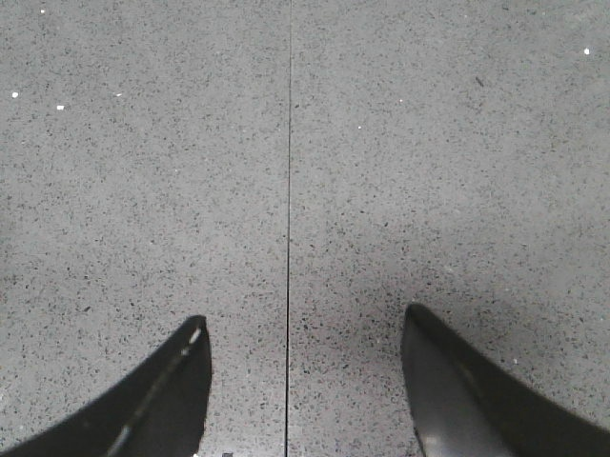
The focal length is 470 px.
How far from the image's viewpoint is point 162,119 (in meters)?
0.418

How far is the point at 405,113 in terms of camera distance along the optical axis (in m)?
0.413

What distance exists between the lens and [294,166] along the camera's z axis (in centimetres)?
39.9

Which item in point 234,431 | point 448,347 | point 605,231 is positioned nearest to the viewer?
point 448,347

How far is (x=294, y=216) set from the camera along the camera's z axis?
1.259ft

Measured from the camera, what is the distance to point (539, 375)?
1.106ft

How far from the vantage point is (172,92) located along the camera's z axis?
0.428 meters

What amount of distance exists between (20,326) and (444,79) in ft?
1.329

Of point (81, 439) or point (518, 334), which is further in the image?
point (518, 334)

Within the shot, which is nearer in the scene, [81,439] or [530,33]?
[81,439]

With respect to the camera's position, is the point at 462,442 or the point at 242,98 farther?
the point at 242,98

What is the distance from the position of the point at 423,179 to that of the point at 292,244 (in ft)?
0.402

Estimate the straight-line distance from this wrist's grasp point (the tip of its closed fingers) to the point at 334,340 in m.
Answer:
0.242

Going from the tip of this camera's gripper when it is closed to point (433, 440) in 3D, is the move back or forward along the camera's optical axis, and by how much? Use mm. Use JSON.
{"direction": "back", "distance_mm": 22}

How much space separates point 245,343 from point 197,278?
0.207 ft

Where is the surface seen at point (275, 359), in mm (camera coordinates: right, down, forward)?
(-19, 104, 346)

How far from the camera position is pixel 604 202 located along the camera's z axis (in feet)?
1.245

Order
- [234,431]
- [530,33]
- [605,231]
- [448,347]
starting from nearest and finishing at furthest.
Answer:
[448,347] < [234,431] < [605,231] < [530,33]

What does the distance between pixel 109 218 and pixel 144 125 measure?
0.090m

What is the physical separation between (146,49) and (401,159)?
26.0 cm

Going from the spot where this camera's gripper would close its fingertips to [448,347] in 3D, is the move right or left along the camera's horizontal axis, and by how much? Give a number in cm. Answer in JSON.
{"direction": "right", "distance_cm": 2.5}

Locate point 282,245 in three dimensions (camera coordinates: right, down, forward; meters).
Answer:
(-0.016, 0.022, 0.375)

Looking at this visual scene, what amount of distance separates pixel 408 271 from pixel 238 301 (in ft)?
0.438

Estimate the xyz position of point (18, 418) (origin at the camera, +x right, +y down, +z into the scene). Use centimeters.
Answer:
(-20.3, 14.4, 33.8)

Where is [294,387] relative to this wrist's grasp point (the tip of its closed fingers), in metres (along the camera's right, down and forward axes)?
(-0.008, 0.090, 0.223)

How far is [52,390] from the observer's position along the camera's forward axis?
344mm

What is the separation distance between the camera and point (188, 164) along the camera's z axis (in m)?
0.402
